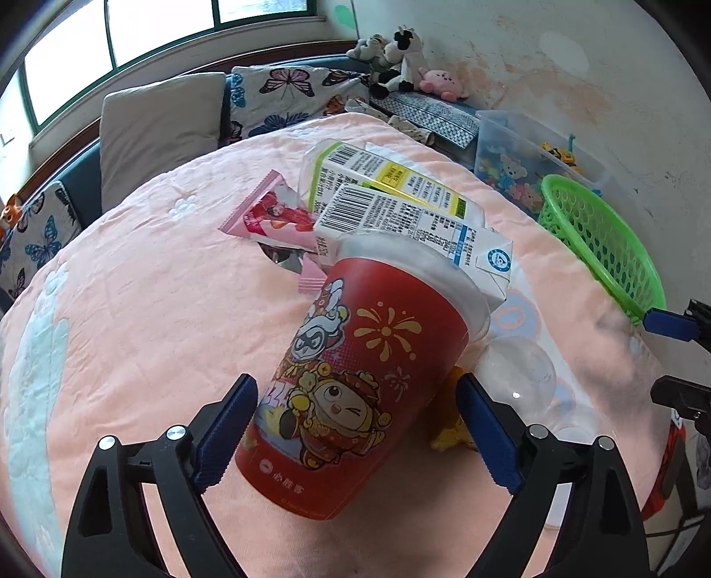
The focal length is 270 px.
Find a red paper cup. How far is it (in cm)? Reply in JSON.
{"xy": [393, 318], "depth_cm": 9.9}
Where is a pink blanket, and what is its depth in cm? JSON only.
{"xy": [144, 319], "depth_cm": 18.1}
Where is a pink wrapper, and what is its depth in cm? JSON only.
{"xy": [272, 217], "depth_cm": 20.4}
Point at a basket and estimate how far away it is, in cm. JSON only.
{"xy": [576, 215], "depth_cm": 34.7}
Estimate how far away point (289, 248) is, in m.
0.21
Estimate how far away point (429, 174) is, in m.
0.29
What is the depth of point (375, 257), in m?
0.11
